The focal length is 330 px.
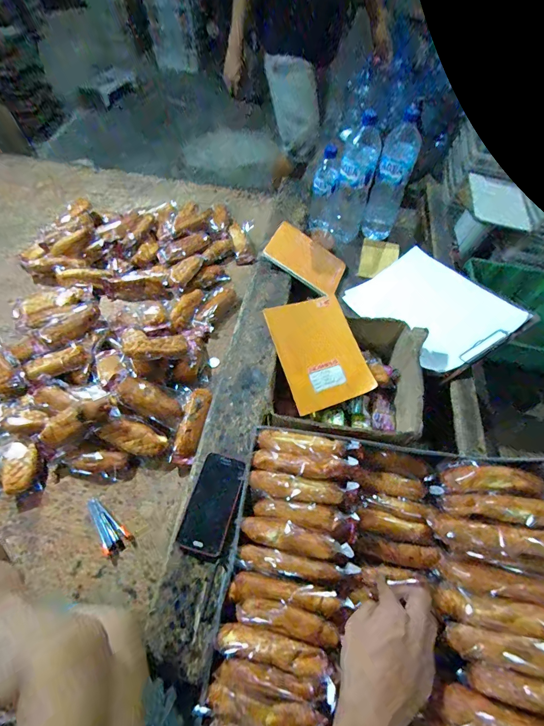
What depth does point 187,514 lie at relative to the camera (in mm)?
515

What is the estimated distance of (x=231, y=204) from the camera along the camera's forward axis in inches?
43.88

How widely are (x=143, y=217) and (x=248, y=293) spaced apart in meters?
0.41

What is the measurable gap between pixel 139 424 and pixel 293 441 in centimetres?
30.7

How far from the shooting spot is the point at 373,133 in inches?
31.86

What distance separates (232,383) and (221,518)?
251mm

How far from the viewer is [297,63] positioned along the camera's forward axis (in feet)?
4.35

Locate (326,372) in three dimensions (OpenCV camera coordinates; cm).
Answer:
(10.5, 1.9, 62.6)

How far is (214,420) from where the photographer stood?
0.61 meters

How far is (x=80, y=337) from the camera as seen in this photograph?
0.70m

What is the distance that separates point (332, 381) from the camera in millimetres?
623

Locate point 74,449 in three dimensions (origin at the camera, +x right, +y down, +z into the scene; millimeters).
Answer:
(-363, 159, 598)

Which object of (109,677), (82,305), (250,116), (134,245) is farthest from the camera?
(250,116)

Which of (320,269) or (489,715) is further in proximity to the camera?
(320,269)

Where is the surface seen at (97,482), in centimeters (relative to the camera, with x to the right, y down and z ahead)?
(-32.1, 22.0, 59.9)

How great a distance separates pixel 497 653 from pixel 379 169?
96.1cm

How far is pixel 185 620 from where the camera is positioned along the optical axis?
45.3 centimetres

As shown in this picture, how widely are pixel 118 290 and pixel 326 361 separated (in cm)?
58.0

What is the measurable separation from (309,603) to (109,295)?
0.81 metres

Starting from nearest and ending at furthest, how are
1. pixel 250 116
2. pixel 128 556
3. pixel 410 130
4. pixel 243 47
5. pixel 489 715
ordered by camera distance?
pixel 489 715 < pixel 128 556 < pixel 410 130 < pixel 243 47 < pixel 250 116

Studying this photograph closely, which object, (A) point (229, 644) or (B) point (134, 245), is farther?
(B) point (134, 245)

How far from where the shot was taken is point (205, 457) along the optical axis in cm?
57.1

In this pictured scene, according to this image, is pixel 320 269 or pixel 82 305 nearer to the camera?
pixel 82 305
